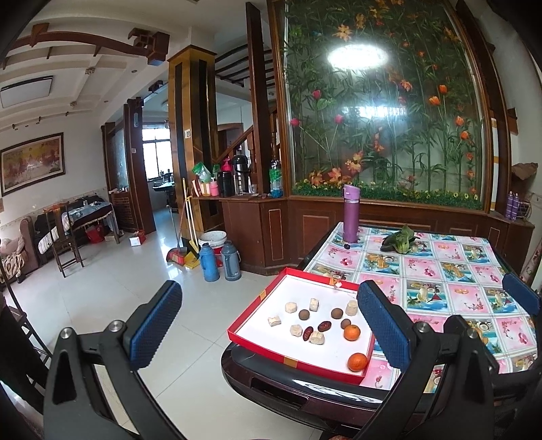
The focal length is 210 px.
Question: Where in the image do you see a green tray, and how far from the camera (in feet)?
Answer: No green tray in view, so I can't say.

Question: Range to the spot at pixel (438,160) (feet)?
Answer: 3.8 feet

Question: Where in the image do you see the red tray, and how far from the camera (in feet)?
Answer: (257,333), 1.2 feet

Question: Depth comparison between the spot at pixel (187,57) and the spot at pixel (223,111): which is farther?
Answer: the spot at pixel (223,111)

